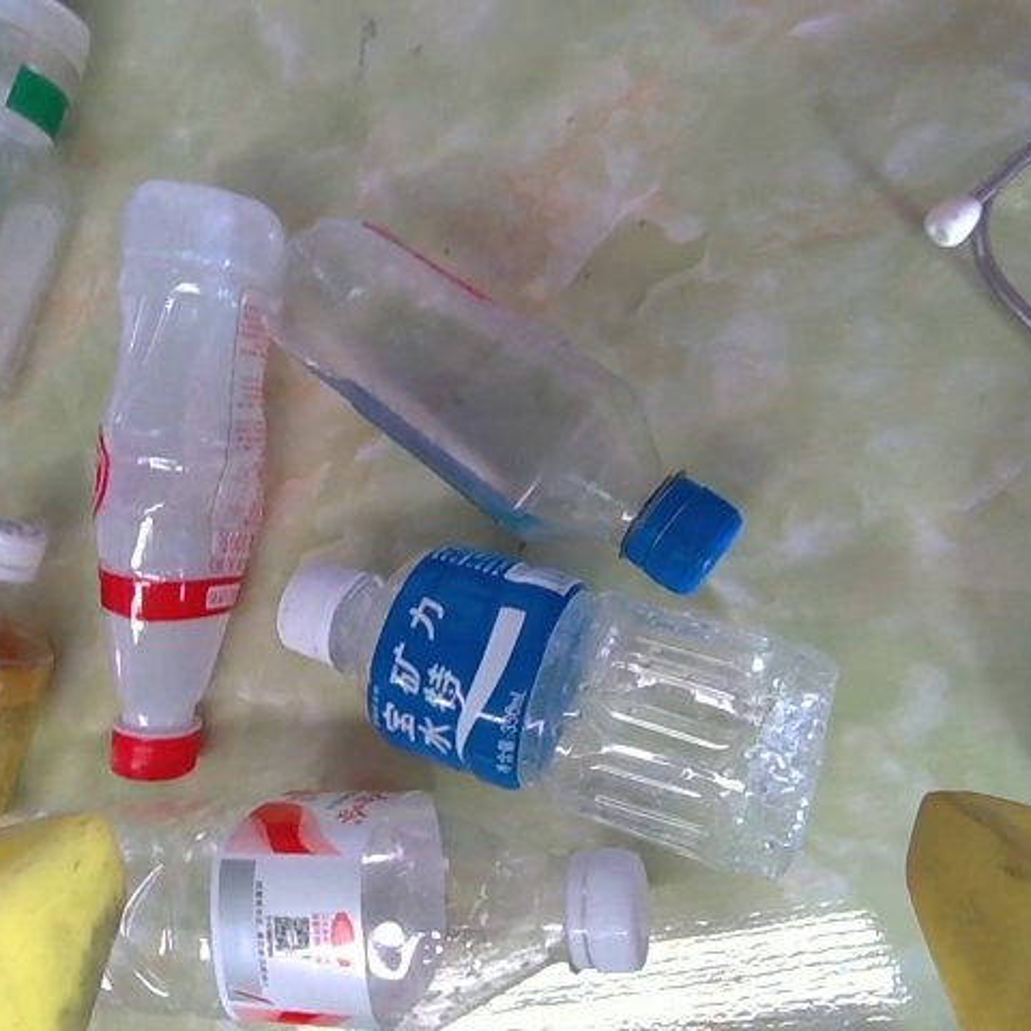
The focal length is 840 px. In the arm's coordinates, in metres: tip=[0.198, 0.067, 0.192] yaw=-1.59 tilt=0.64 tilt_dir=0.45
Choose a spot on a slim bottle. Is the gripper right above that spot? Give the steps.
Slim bottle: at (671, 724)
Spot straight below the gripper: (674, 715)
Gap right in the picture ≈ -0.001 m
Gap up in the picture ≈ -0.003 m
Picture right, in the arm's axes = (cos(yaw), sin(yaw)) = (cos(-1.59), sin(-1.59)) = (-0.019, -1.000)
Picture up, in the arm's axes = (-sin(yaw), cos(yaw)) = (1.000, -0.019)
Move = gap right · picture right + gap up · picture up = -0.001 · (-0.019, -1.000) + (-0.003) · (1.000, -0.019) = (-0.003, 0.001) m
Goal = tip + move = (0.198, 0.067) + (-0.003, 0.001) = (0.195, 0.068) m
Distance to move = √((-0.003)² + 0.001²) = 0.003 m
Lined up (within 0.02 m)? 0.003 < 0.02, so yes
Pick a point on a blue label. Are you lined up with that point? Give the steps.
Blue label: at (471, 623)
Spot straight below the gripper: (674, 715)
Gap right in the picture ≈ -0.051 m
Gap up in the picture ≈ 0.024 m
Picture right, in the arm's axes = (cos(yaw), sin(yaw)) = (cos(-1.59), sin(-1.59)) = (-0.019, -1.000)
Picture up, in the arm's axes = (-sin(yaw), cos(yaw)) = (1.000, -0.019)
Move = gap right · picture right + gap up · picture up = -0.051 · (-0.019, -1.000) + 0.024 · (1.000, -0.019) = (0.025, 0.051) m
Goal = tip + move = (0.198, 0.067) + (0.025, 0.051) = (0.223, 0.118) m
Distance to move = √(0.025² + 0.051²) = 0.057 m
Lined up (within 0.02 m)? 0.057 ≥ 0.02, so no
